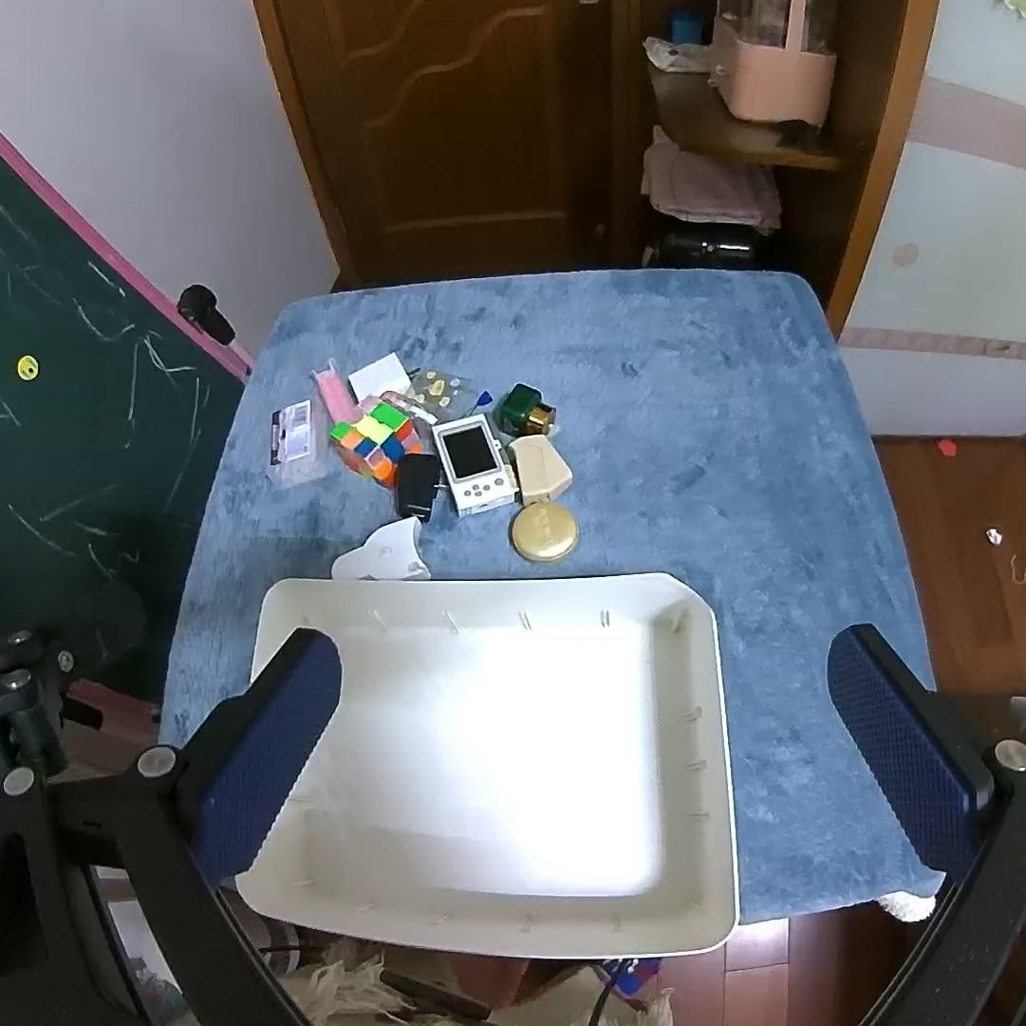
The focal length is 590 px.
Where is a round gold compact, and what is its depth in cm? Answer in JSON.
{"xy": [542, 531], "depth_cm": 46.1}
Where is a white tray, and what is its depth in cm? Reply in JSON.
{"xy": [516, 779], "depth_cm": 36.9}
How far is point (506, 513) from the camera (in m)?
0.489
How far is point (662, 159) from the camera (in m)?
1.128
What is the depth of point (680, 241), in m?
1.124
